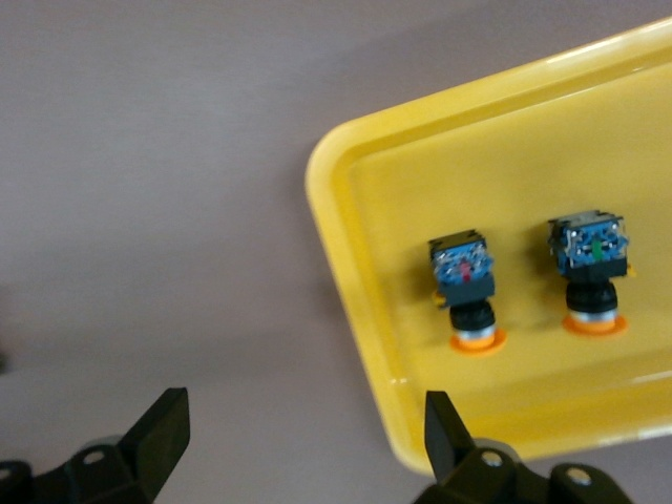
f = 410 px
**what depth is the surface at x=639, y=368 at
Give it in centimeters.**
29.7 cm.

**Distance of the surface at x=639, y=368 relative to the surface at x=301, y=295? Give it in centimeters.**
25.5 cm.

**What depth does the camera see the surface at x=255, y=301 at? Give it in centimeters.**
30.0 cm.

